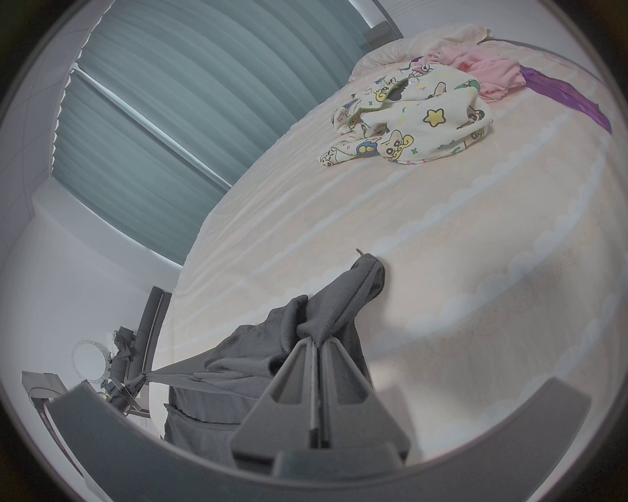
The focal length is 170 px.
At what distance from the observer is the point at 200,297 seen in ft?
1.399

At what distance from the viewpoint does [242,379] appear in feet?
0.516

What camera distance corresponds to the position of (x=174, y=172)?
1222mm

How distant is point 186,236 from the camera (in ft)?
5.833

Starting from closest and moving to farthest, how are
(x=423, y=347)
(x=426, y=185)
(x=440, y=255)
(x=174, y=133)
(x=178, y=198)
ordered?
(x=423, y=347)
(x=440, y=255)
(x=426, y=185)
(x=174, y=133)
(x=178, y=198)

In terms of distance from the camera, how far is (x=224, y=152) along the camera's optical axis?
1.222 meters

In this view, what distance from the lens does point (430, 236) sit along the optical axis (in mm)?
127

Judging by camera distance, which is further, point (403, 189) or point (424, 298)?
point (403, 189)

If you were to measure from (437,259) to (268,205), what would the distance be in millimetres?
371

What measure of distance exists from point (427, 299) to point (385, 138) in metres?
0.211

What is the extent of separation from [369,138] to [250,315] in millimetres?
322

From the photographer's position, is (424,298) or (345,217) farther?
(345,217)

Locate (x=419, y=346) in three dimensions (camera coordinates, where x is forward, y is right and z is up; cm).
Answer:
(9.7, 7.4, -6.7)

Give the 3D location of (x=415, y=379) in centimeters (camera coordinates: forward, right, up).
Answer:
(8.7, 6.9, -8.7)

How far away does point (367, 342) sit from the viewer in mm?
121

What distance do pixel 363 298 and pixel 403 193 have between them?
0.122 metres

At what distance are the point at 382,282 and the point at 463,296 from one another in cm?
6.4

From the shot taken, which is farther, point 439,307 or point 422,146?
point 422,146

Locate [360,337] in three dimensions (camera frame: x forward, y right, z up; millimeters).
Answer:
(126, 39, -70)

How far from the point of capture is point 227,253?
0.426 metres

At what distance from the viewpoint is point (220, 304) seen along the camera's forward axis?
31.5 cm

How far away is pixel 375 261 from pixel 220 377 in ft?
0.799

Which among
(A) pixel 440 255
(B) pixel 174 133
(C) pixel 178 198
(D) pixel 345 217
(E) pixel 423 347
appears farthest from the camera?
(C) pixel 178 198
